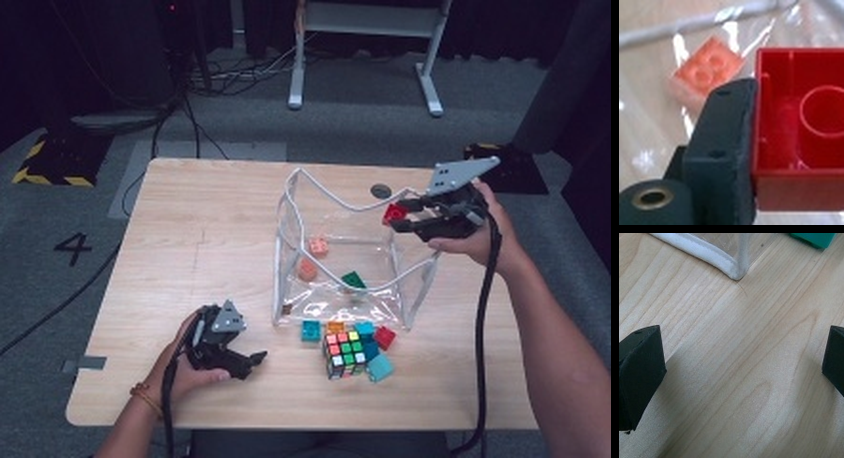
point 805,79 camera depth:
109 mm
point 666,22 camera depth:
363 mm
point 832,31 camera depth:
373 mm
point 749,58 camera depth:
355 mm
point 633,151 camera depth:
316 mm
